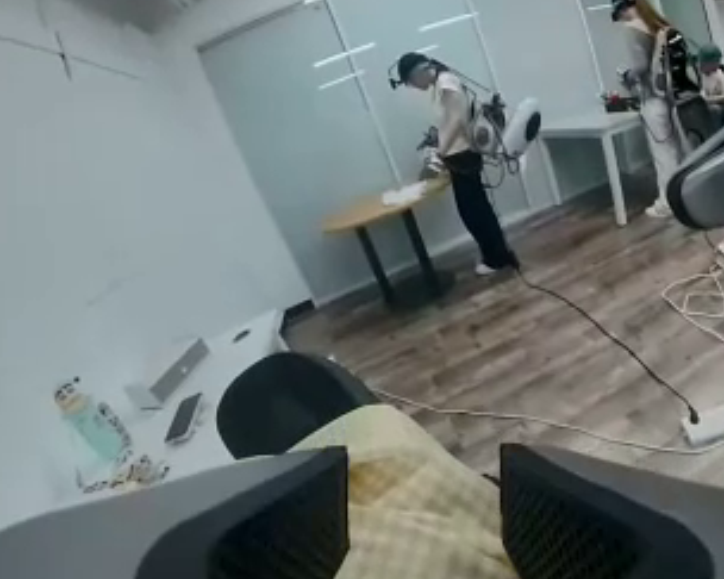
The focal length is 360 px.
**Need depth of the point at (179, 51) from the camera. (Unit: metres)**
2.40 m

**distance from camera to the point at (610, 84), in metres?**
2.66 m

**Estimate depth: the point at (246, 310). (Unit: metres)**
2.42 m

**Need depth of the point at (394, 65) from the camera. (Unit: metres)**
2.57 m

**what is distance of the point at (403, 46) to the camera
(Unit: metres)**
2.52 m

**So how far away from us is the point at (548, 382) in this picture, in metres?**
1.37 m

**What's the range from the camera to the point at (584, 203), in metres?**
2.79 m

